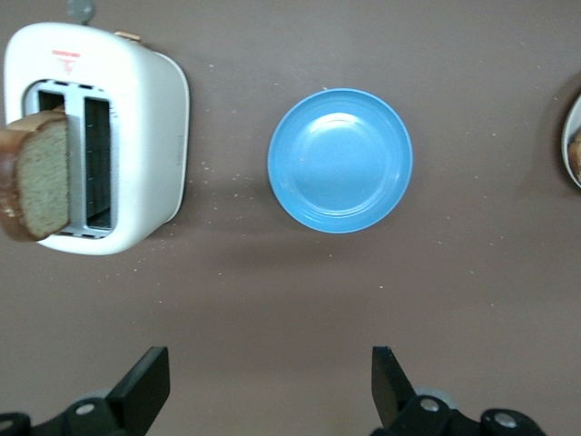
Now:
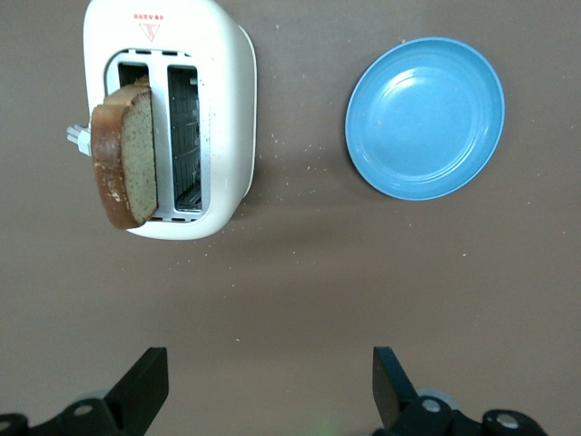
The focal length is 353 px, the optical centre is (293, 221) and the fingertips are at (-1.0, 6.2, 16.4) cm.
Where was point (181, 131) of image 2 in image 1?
[103, 154]
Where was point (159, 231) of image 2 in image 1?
[68, 245]
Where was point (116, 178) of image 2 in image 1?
[10, 195]
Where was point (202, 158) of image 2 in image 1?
[112, 182]
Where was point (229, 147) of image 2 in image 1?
[139, 174]
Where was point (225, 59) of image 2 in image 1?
[137, 96]
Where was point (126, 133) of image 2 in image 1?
[26, 155]
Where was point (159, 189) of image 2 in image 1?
[71, 206]
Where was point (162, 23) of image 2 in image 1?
[78, 60]
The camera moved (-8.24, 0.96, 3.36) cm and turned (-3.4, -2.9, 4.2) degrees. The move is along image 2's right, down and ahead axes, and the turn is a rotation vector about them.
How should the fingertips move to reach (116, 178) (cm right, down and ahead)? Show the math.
In image 1: (10, 195)
Lens distortion: small
With the camera's turn undone = (10, 195) rotated by (3.4, 2.9, -4.2) degrees = (35, 195)
Parallax in x = 35 - 116 = -81 px
Pixels from centre = 35 - 293 = -258 px
Depth = (focal length * move right - pixels from centre * move ahead) / parallax = (353 * (-8.24) - (-258) * 3.36) / (-81) = (-2908.72 - (-866.88)) / (-81) = -2041.84 / (-81) = 25.2 cm
Right of the camera = (x - centre x) * depth / focal length = (116 - 293) * 25.2 / 353 = -12.6 cm
Down from the camera = (y - centre y) * depth / focal length = (178 - 221) * 25.2 / 353 = -3.1 cm
From the fingertips = (right, down, depth) - fingertips = (-12.6, -3.1, 25.2) - (-1.0, 6.2, 16.4) = (-11.6, -9.3, 8.8) cm
Between the fingers? no
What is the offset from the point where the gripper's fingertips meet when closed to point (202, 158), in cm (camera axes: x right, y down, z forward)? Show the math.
In image 1: (112, 182)
Lens distortion: small
With the camera's turn undone = (112, 182) rotated by (3.4, 2.9, -4.2) degrees = (130, 174)
Parallax in x = 130 - 202 = -72 px
Pixels from centre = 130 - 293 = -163 px
Depth = (focal length * move right - pixels from centre * move ahead) / parallax = (353 * (-8.24) - (-163) * 3.36) / (-72) = (-2908.72 - (-547.68)) / (-72) = -2361.04 / (-72) = 32.8 cm
Right of the camera = (x - centre x) * depth / focal length = (202 - 293) * 32.8 / 353 = -8.5 cm
Down from the camera = (y - centre y) * depth / focal length = (158 - 221) * 32.8 / 353 = -5.9 cm
From the fingertips = (right, down, depth) - fingertips = (-8.5, -5.9, 32.8) - (-1.0, 6.2, 16.4) = (-7.5, -12.1, 16.4) cm
Between the fingers? no
